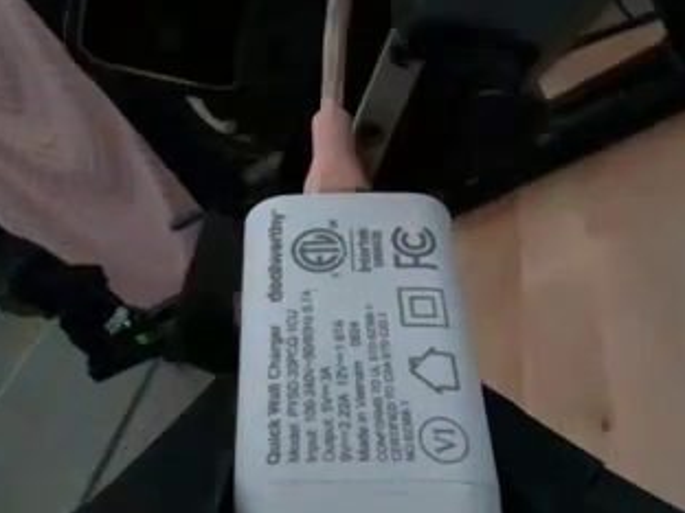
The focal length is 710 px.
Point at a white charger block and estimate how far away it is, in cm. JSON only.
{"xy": [367, 498], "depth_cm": 7.0}
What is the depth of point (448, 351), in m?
0.080
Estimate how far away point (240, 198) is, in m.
0.586
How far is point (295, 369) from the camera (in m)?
0.079
